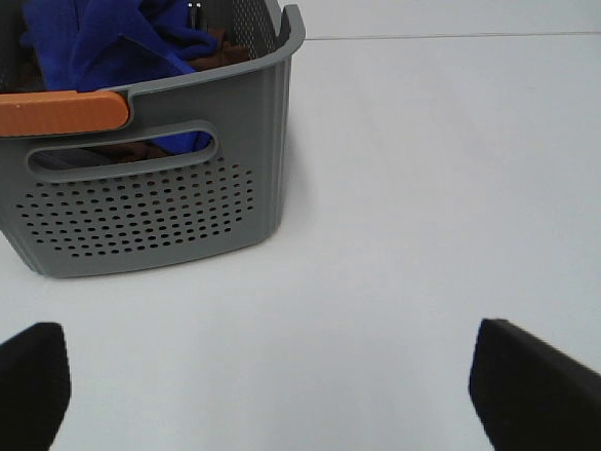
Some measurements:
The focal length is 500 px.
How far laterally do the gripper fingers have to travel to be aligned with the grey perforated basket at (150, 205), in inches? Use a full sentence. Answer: Measured sideways from the fingers, the position of the grey perforated basket at (150, 205) is 3.4 in to the left.
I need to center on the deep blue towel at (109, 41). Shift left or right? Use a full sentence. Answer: In the photo, the deep blue towel at (109, 41) is found to the left of the gripper.
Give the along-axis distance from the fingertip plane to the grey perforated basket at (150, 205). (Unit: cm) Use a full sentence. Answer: Looking down the gripper's axis, the fingertips are behind the grey perforated basket at (150, 205) by 25.5 cm.
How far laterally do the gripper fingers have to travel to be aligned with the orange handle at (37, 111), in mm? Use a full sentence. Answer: Measured sideways from the fingers, the position of the orange handle at (37, 111) is 129 mm to the left.
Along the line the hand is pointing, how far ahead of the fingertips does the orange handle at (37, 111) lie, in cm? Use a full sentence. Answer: Along where the gripper points, the separation between its tips and the orange handle at (37, 111) is 19.2 cm.
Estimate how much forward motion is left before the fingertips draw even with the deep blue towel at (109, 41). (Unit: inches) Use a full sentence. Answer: The deep blue towel at (109, 41) lies ahead of the gripper tips, along the gripper axis, by 16.0 in.
